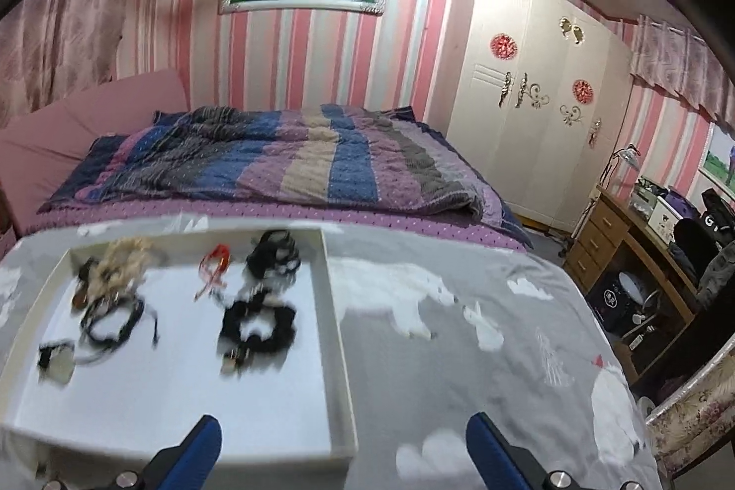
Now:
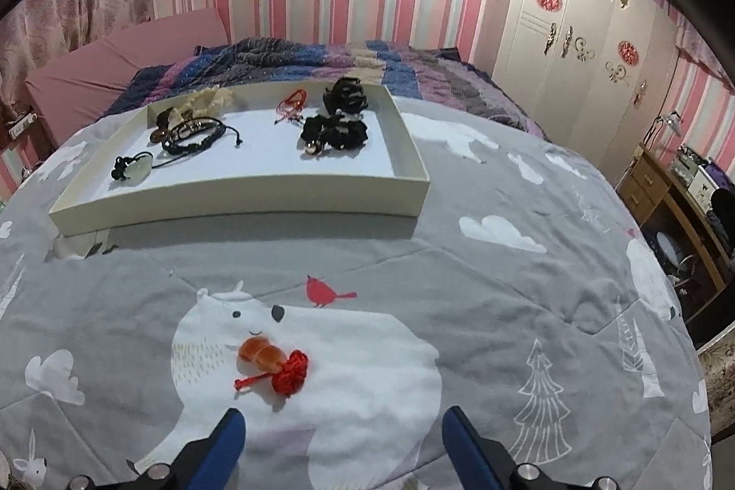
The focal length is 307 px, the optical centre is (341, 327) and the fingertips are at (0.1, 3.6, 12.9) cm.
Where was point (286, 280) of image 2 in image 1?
out of view
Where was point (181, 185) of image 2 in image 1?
[95, 441]
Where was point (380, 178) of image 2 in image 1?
[302, 456]
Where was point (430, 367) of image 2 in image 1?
out of view
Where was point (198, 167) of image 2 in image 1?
[114, 385]
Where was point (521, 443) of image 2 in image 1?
out of view
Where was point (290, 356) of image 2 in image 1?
out of view
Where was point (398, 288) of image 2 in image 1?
out of view
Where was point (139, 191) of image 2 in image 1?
[58, 431]
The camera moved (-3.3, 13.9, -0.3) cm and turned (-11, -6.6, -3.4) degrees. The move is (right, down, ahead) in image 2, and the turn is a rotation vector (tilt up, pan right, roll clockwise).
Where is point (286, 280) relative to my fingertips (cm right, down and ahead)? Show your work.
Same point in image 1: out of view, so can't triangulate
Depth by eye ≈ 17.9 cm
Right of the camera = (x − centre x) × depth / focal length = (286 − 341) × 17.9 / 307 = -3.2 cm
Down from the camera = (y − centre y) × depth / focal length = (280 − 327) × 17.9 / 307 = -2.7 cm
From the fingertips = (right, down, depth) − fingertips = (-3.2, -2.7, 17.9) − (0.1, 3.6, 12.9) = (-3.3, -6.3, 5.0) cm
If I closed now, would that point be between the fingertips? no
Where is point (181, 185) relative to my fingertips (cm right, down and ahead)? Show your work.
Same point in image 1: (95, 441)
Lens distortion: too large to triangulate
Depth by eye ≈ 17.5 cm
Right of the camera ≈ -11.1 cm
Down from the camera ≈ -9.8 cm
From the fingertips = (right, down, depth) − fingertips = (-11.1, -9.8, 17.5) − (0.1, 3.6, 12.9) = (-11.2, -13.4, 4.6) cm
If I closed now, would that point be between the fingertips? no
